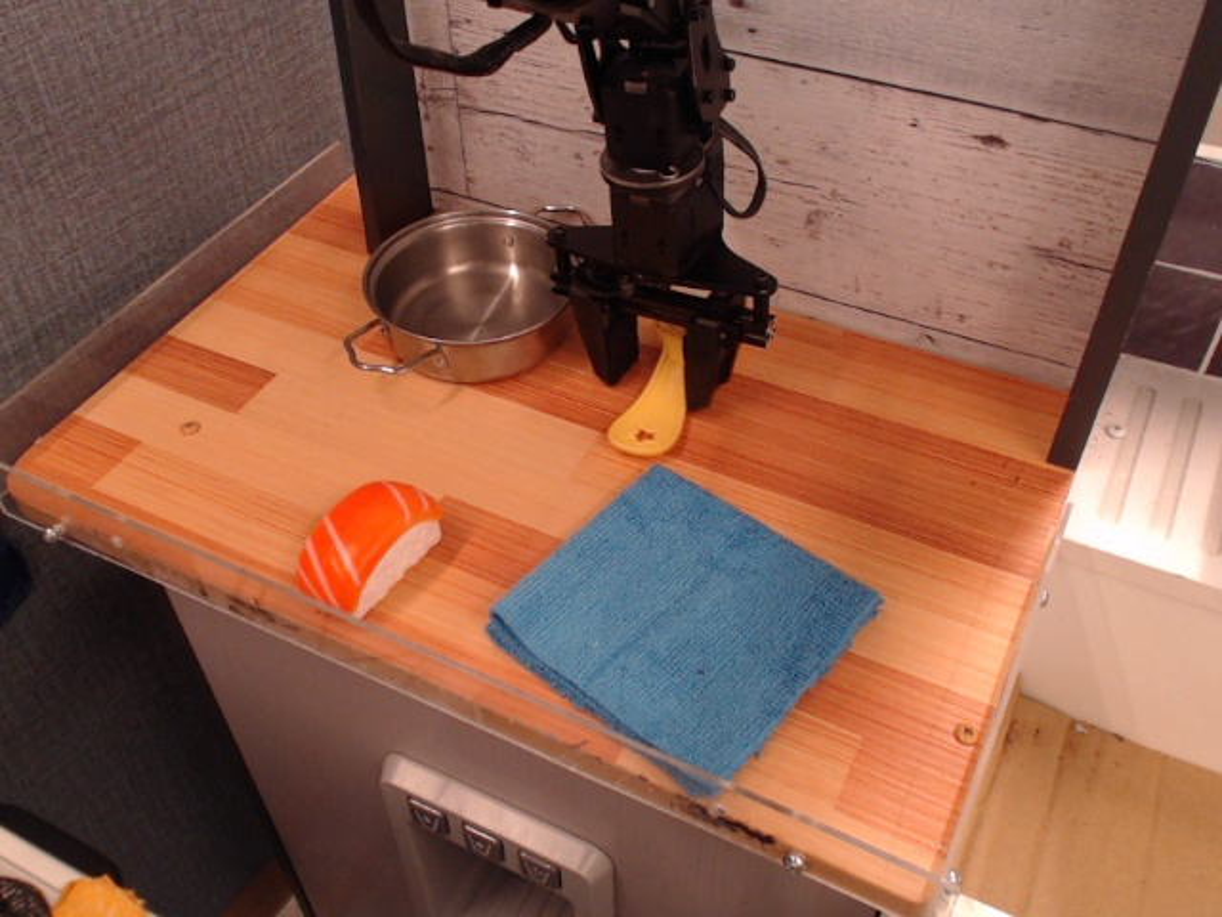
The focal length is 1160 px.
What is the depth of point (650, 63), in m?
0.42
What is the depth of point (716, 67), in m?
0.42
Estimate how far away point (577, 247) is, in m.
0.48
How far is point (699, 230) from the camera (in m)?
0.47
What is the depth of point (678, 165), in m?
0.43
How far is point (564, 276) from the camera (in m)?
0.50
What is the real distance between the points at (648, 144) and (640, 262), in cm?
5.3
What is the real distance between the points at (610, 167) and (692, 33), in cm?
6.5
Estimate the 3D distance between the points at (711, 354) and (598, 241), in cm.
6.8
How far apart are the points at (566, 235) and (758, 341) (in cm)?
9.4
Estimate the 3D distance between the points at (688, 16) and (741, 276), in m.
0.11
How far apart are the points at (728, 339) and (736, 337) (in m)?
0.003
